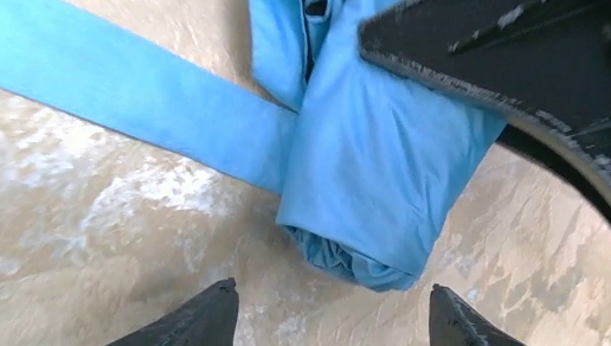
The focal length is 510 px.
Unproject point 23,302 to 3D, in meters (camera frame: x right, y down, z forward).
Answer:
(-0.083, 0.038, 0.156)

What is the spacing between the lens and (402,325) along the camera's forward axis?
0.721 ft

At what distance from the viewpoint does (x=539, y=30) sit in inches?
5.28

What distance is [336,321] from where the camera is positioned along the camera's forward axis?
204mm

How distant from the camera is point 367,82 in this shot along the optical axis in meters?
0.164

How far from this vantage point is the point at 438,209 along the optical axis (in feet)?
0.535

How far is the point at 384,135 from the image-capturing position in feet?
0.523

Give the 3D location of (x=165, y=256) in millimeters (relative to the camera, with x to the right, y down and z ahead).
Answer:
(-46, 28, 174)

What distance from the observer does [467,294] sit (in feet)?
0.780

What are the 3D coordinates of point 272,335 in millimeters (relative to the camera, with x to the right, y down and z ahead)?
(-12, 62, 192)

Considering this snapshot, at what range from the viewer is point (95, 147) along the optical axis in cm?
16.5

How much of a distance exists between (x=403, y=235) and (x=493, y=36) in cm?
6.5

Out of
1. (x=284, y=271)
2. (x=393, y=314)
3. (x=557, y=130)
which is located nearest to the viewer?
(x=557, y=130)

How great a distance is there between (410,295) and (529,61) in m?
0.124

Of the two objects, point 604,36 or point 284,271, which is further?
point 284,271

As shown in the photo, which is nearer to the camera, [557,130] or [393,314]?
[557,130]

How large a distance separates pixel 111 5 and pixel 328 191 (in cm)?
8.8

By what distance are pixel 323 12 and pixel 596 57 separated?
0.094 meters

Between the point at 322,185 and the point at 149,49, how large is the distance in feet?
0.236

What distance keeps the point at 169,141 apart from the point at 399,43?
8.1 cm

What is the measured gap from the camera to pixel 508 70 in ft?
0.445

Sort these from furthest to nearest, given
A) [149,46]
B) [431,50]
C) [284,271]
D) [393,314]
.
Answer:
1. [393,314]
2. [284,271]
3. [149,46]
4. [431,50]
